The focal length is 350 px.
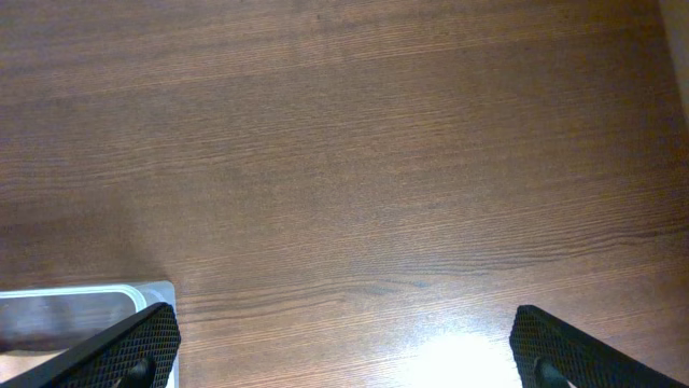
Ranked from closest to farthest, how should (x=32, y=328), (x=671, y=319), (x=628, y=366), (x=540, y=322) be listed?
(x=628, y=366) < (x=540, y=322) < (x=32, y=328) < (x=671, y=319)

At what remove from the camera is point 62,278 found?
37.2 cm

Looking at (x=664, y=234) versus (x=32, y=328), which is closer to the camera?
(x=32, y=328)

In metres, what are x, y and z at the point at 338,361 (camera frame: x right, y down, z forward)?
(-0.003, 0.187, 0.386)

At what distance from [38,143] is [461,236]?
1.611ft

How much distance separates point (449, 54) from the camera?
0.435 metres

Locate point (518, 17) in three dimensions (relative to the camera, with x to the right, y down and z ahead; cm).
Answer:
(22.9, -22.6, 44.8)

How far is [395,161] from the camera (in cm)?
41.5

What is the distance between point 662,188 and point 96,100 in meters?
0.697

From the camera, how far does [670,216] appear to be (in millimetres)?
437

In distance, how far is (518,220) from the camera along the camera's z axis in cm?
42.0

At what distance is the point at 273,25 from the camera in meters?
0.420

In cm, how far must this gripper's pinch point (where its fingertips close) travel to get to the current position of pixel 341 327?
31.7

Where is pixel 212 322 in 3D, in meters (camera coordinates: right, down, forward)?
(-0.140, 0.141, 0.379)

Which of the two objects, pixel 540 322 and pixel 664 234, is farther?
pixel 664 234

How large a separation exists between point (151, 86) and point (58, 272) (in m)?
0.226

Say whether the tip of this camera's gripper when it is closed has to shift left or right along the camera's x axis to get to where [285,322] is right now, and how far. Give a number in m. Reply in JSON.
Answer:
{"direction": "left", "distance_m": 0.061}

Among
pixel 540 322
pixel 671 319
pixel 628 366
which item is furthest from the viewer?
pixel 671 319

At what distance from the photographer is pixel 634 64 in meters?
0.455

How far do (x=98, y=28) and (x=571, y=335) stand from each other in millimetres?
517

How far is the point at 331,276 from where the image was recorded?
0.395 meters

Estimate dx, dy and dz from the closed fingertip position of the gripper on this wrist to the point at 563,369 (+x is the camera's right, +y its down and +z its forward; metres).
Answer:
(0.047, 0.002, -0.022)

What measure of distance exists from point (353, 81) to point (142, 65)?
0.247m

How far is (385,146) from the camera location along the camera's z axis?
1.363ft

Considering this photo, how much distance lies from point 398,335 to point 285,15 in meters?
0.400

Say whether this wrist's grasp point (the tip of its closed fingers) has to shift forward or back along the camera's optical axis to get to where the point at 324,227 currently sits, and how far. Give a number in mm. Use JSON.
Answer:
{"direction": "forward", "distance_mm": 305}
